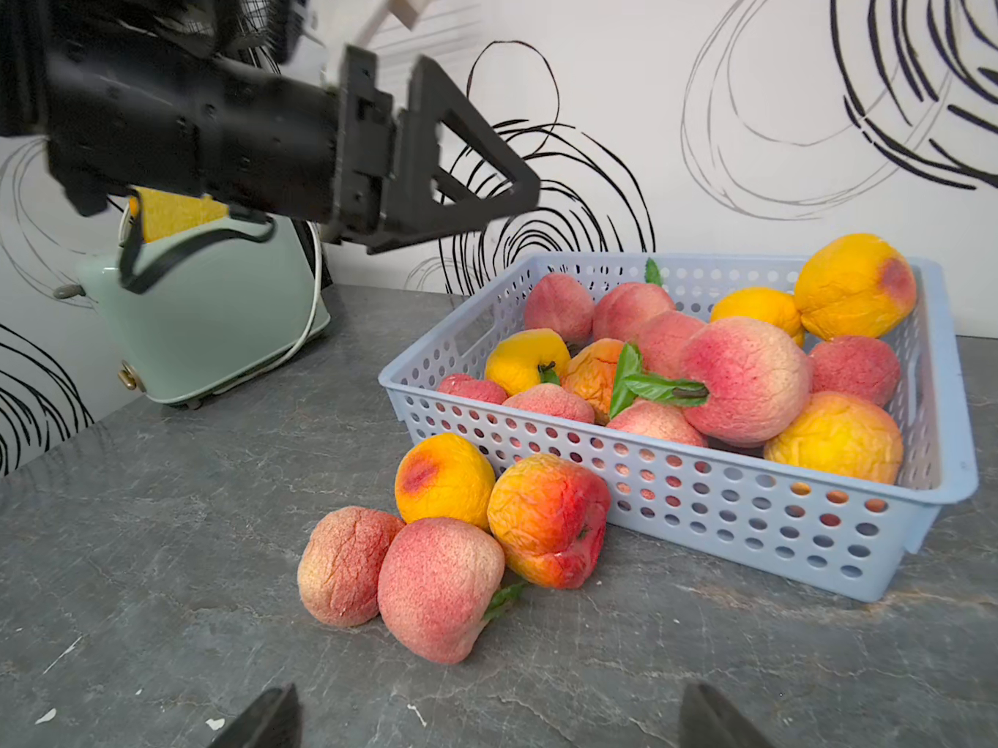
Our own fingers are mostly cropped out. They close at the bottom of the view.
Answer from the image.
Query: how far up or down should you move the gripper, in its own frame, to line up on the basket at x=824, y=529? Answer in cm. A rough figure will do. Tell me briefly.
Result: Move the gripper 6 centimeters down.
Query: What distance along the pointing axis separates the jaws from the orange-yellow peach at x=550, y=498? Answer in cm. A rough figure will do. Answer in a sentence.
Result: For the fingertips to be even with the orange-yellow peach at x=550, y=498, the arm must advance 16 centimeters.
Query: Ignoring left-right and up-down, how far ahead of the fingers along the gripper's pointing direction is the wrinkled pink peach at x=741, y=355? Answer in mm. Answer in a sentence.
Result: The fingertips would come level with the wrinkled pink peach at x=741, y=355 after a forward move of 187 millimeters.
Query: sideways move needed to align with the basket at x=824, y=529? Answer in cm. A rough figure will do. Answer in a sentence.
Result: I need to move sideways to line up with the basket at x=824, y=529, and the move is 16 centimeters right.
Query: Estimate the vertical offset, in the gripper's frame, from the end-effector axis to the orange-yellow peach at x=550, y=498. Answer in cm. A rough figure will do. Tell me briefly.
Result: You'd move 6 centimeters down.
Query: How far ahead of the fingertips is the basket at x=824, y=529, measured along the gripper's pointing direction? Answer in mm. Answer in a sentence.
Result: The forward distance from the fingertips along the gripper's axis to the basket at x=824, y=529 is 134 millimeters.
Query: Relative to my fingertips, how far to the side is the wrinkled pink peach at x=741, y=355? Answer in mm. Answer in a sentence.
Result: The lateral shift required before the jaws line up with the wrinkled pink peach at x=741, y=355 is 131 millimeters right.
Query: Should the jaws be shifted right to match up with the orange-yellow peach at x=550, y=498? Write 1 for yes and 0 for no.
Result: 1
